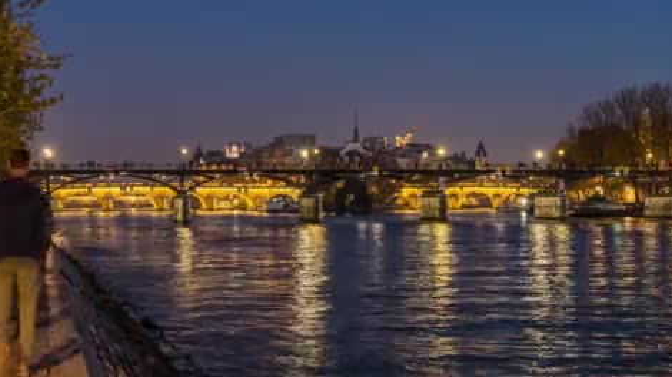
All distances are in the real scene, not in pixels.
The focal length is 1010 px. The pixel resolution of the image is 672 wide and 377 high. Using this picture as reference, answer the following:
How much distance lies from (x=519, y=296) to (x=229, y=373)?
1515cm

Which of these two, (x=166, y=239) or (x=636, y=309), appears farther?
(x=166, y=239)

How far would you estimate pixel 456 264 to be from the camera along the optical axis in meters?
44.8

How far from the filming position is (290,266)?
44953mm

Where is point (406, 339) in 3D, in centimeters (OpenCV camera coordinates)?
(152, 325, 2182)

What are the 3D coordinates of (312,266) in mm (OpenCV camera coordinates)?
(-1055, 3479, 45067)

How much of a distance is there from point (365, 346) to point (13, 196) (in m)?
12.0

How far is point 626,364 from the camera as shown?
18.7 metres

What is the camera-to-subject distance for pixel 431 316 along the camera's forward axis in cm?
2595

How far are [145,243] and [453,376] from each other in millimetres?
52938

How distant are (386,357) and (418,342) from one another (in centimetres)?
201

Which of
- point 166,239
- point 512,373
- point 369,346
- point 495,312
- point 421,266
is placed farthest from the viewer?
point 166,239

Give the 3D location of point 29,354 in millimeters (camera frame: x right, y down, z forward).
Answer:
(-3236, 1758, 10597)

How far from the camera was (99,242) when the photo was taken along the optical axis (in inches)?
2801

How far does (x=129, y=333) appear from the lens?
22.7 metres

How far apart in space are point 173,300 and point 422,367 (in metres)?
13.9

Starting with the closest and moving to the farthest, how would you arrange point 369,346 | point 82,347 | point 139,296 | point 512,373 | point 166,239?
point 82,347, point 512,373, point 369,346, point 139,296, point 166,239

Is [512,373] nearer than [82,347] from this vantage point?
No

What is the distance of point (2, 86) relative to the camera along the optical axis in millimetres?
31123

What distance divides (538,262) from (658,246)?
571 inches

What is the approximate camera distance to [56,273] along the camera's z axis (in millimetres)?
24016

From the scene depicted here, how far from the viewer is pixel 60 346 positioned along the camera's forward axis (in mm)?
12425

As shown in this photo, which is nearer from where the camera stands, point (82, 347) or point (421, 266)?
point (82, 347)
